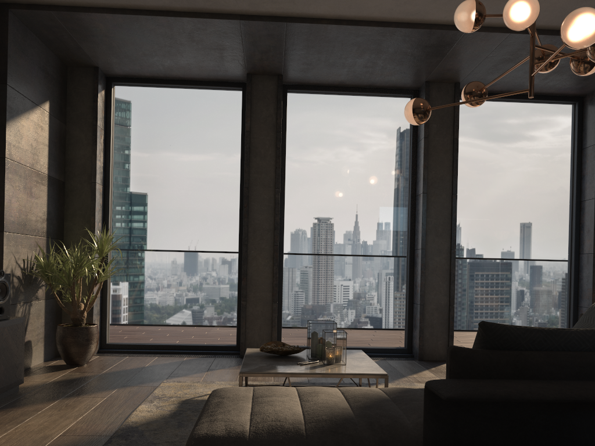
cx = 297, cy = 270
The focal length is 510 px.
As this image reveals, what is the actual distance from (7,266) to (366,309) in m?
3.57

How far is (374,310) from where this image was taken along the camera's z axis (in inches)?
228

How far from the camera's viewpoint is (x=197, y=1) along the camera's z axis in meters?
4.05

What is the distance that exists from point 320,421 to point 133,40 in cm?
411

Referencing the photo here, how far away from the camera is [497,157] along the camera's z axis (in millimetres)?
5859

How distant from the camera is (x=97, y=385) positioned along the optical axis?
13.3 ft

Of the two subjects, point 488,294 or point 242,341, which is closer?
point 242,341

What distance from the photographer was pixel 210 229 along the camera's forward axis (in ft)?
18.7

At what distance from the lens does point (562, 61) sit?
194 inches

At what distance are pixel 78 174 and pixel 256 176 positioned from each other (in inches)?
72.8

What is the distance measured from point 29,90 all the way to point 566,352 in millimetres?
4670

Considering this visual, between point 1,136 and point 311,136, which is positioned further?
point 311,136

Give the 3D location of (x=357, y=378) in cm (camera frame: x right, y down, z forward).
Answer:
(53, 96, 453)

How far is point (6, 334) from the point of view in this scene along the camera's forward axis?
3586mm

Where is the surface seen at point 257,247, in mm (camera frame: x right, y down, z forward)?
(-429, -244, 5455)

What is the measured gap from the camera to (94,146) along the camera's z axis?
17.5 ft

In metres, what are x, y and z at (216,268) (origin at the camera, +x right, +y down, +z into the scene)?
(-0.90, -0.02, 5.70)

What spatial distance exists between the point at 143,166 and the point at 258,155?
1301 mm

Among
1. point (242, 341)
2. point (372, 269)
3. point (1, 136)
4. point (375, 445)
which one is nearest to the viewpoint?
point (375, 445)

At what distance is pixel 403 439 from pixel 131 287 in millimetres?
4366

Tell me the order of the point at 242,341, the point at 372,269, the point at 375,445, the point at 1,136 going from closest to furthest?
the point at 375,445 → the point at 1,136 → the point at 242,341 → the point at 372,269

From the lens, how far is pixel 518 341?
6.35 ft
